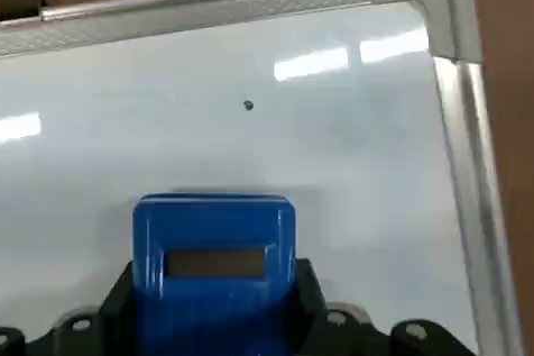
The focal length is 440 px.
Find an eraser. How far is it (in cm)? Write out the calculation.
Pixel: (213, 273)
Edges: (136, 291), (289, 291)
Span in pixels = 289 - 136 = 153 px
Actual span: about 4.6 cm
Distance = focal length * actual span / span in pixels = 440 * 4.6 / 153 = 13.2 cm
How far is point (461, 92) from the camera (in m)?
0.173
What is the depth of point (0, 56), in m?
0.165
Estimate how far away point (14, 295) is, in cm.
16.6
